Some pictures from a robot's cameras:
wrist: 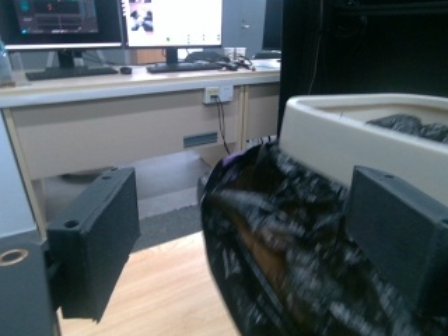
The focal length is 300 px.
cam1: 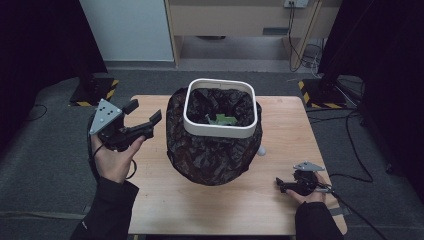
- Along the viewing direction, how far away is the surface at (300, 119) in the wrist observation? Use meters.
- 0.19 metres
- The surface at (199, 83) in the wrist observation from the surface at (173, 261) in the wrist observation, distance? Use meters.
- 1.17 metres
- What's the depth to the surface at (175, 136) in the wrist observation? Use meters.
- 1.62 metres
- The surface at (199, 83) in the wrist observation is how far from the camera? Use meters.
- 1.55 metres
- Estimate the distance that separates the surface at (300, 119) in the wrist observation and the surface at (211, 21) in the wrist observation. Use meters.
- 1.81 metres
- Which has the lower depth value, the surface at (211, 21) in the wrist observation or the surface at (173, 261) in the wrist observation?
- The surface at (173, 261) in the wrist observation
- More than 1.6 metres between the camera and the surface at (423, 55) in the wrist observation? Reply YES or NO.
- NO
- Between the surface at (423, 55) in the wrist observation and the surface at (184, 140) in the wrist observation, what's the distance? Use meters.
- 1.13 metres
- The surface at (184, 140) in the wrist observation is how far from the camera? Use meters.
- 1.66 metres
